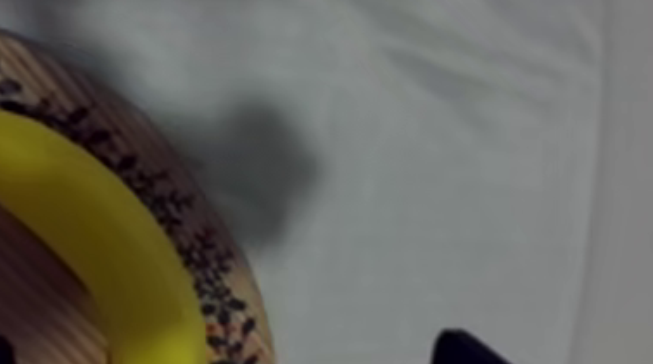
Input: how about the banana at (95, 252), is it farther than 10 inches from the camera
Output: no
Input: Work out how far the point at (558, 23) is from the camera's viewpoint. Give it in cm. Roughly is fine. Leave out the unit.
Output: 34
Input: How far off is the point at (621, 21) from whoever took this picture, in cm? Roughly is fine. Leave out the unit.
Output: 37
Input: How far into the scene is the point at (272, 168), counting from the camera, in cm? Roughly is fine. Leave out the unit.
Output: 26
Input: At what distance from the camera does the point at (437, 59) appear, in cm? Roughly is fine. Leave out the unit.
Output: 30
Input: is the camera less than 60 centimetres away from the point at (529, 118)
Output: yes
